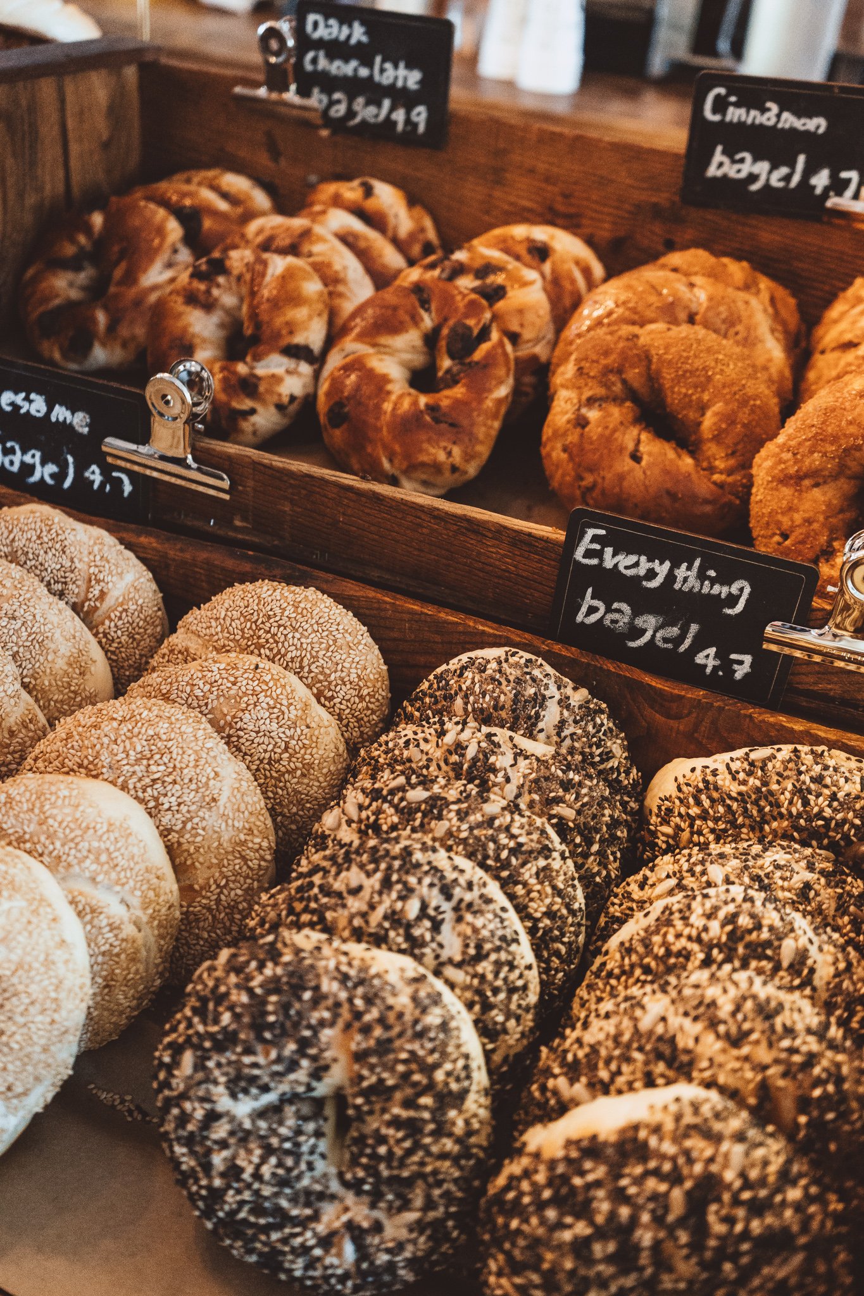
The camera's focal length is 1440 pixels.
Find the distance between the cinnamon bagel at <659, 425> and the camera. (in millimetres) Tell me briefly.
The distance between the lens and the cinnamon bagel at <659, 425> is 677 mm.
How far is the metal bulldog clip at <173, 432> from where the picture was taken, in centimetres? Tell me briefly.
In camera coordinates, the metal bulldog clip at <173, 432> has a depth of 63.9 cm.
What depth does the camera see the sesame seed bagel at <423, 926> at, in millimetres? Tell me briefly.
The sesame seed bagel at <423, 926> is at a depth of 475 mm.
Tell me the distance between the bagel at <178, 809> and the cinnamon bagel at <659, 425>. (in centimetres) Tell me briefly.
The estimated distance from the cinnamon bagel at <659, 425> to the bagel at <178, 809> is 29.6 cm.
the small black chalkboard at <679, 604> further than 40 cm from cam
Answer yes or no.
Yes
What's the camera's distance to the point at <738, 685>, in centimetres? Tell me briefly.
The estimated depth of the point at <738, 685> from the camera is 58.3 cm.
